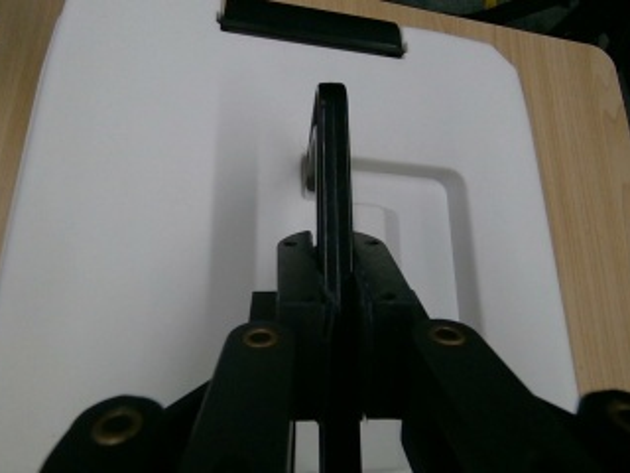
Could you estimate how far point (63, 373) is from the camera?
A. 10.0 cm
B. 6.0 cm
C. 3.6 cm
A
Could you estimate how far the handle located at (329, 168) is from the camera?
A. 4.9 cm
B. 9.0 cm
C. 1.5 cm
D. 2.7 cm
B
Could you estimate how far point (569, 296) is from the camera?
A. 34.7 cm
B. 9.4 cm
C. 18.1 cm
A
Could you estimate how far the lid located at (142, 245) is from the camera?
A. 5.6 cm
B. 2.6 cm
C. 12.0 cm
C
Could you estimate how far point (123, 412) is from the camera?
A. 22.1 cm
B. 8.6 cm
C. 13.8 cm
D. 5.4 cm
D
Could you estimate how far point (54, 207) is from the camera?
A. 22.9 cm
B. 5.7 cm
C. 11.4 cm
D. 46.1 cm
C
